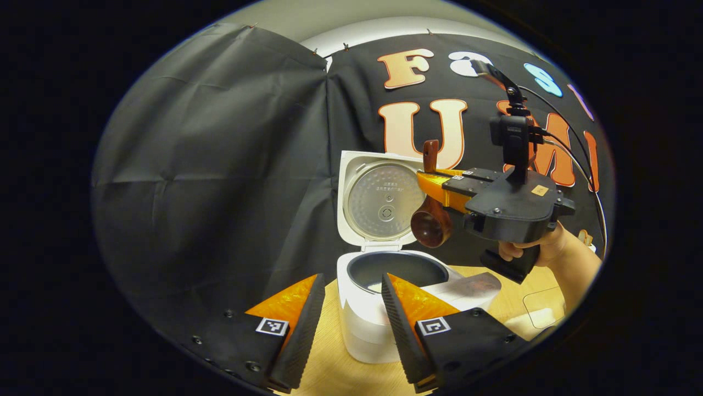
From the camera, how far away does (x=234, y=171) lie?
1.497ft

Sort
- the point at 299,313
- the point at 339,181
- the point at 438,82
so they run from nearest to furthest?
the point at 299,313
the point at 339,181
the point at 438,82

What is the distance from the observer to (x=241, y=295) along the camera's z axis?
1.472ft

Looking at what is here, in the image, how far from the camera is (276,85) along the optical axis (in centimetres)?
54.6

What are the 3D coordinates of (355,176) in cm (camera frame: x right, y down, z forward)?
(1.0, -5.8, 37.3)

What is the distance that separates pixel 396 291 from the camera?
10.9cm

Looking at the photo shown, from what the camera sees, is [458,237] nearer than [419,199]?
No

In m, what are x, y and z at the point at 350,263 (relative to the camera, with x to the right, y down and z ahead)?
(-0.002, 0.140, 0.329)

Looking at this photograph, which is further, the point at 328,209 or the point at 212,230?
the point at 328,209

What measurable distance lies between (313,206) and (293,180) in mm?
142

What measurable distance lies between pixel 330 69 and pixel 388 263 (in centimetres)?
122.3

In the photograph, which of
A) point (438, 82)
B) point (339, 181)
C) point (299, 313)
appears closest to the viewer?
point (299, 313)

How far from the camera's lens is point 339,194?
370 millimetres

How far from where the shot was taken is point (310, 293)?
4.20 inches

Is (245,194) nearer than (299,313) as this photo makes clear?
No

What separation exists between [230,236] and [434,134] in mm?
767

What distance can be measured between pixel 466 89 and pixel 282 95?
2.395 ft

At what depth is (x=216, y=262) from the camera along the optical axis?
1.310 feet

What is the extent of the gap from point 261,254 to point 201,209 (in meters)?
0.27

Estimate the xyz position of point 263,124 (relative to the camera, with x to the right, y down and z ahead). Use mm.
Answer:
(-315, -313, 526)

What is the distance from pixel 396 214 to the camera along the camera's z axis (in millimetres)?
414

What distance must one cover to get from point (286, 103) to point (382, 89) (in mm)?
419

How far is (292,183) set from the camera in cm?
64.2
